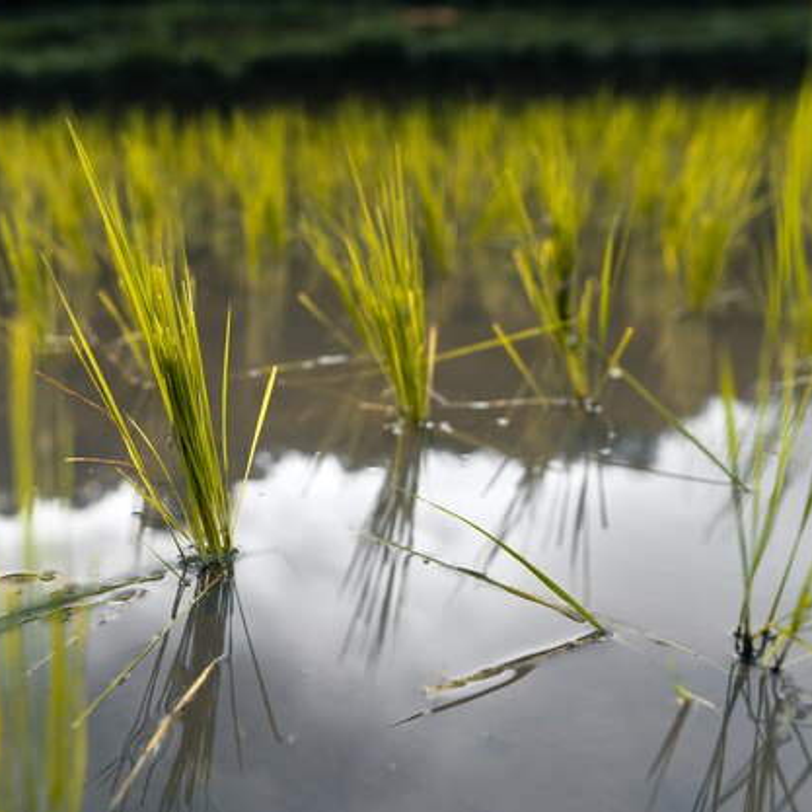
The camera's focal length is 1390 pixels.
Ignore everything else; how wide is the clump of rice seedlings at column 176, row 392?
A. 0.10 meters
B. 0.19 meters
=> A
What's the physical length of the clump of rice seedlings at column 176, row 392?
A. 0.35 meters
B. 0.25 meters
=> B
